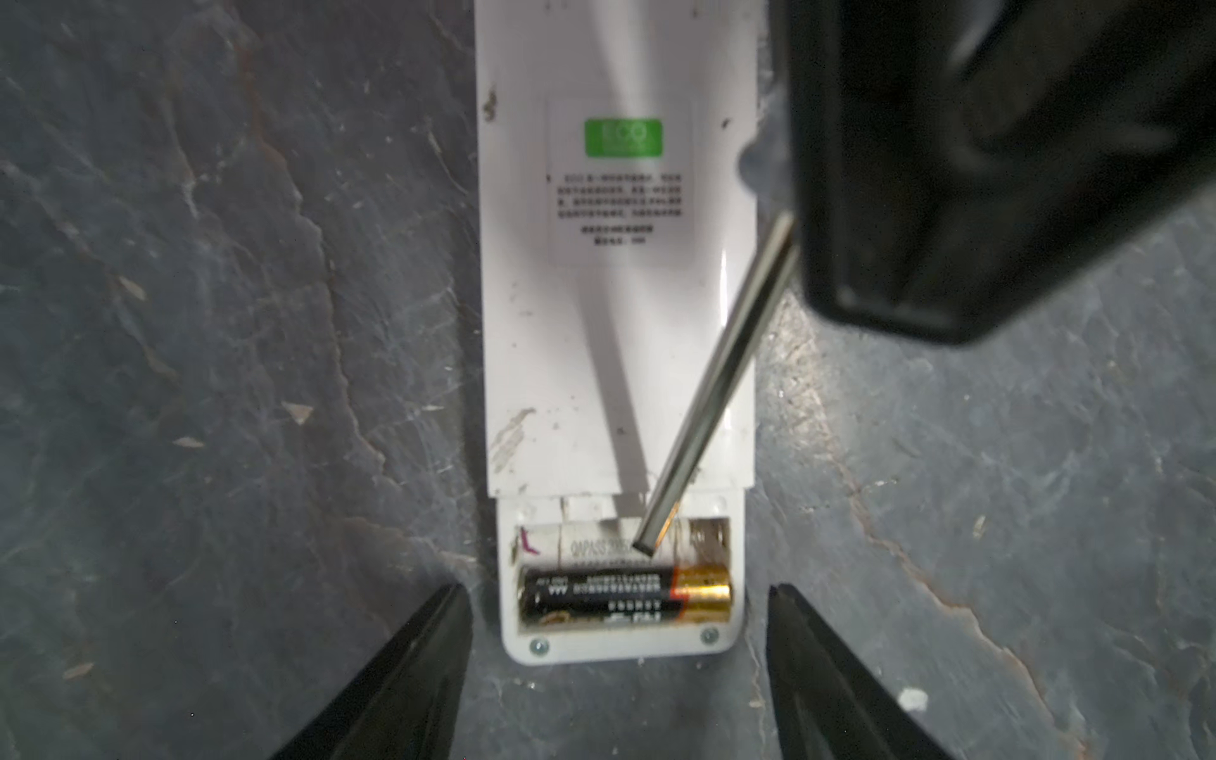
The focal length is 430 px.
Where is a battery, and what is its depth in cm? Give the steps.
Pixel: (610, 595)
Endpoints: (520, 597), (731, 593)
Apparent span = √((731 - 520)² + (597 - 593)²) = 211 px
Real span ≈ 4.5 cm
Depth = focal length × real span / apparent span = 430 × 4.5 / 211 = 9.2 cm
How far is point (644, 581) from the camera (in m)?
0.09
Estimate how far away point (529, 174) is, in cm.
8.2
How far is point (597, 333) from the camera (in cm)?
8.4
